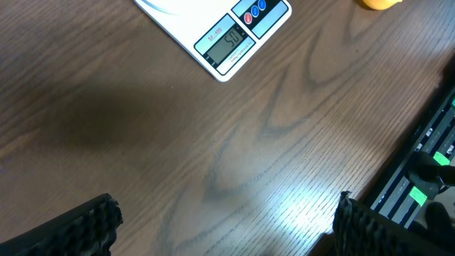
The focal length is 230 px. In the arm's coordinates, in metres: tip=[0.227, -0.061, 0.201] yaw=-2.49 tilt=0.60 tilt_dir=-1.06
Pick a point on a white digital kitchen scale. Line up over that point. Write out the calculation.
White digital kitchen scale: pixel (222, 28)
Going straight down, the gripper lands at: (211, 175)
Offset right in the image ≈ 0.008 m
Offset up in the image ≈ 0.193 m
Image right, in the arm's axes = (cos(yaw), sin(yaw)) = (cos(-2.49), sin(-2.49)) = (-0.795, -0.606)
Image up, in the arm's axes = (-sin(yaw), cos(yaw)) = (0.606, -0.795)
Move = offset right × image right + offset up × image up = 0.008 × (-0.795, -0.606) + 0.193 × (0.606, -0.795) = (0.111, -0.158) m
New position = tip + move = (0.227, -0.061) + (0.111, -0.158) = (0.338, -0.219) m
Length of the move = √(0.111² + (-0.158)²) = 0.193 m
Lined up before the move (within 0.02 m)? 0.193 ≥ 0.02, so no
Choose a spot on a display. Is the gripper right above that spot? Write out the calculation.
Display: pixel (228, 43)
Going straight down, the gripper lands at: (211, 175)
Offset right in the image ≈ 0.016 m
Offset up in the image ≈ 0.175 m
Image right, in the arm's axes = (cos(yaw), sin(yaw)) = (cos(-2.49), sin(-2.49)) = (-0.795, -0.606)
Image up, in the arm's axes = (-sin(yaw), cos(yaw)) = (0.606, -0.795)
Move = offset right × image right + offset up × image up = 0.016 × (-0.795, -0.606) + 0.175 × (0.606, -0.795) = (0.093, -0.149) m
New position = tip + move = (0.227, -0.061) + (0.093, -0.149) = (0.320, -0.210) m
Length of the move = √(0.093² + (-0.149)²) = 0.176 m
Lined up (within 0.02 m)? 0.176 ≥ 0.02, so no
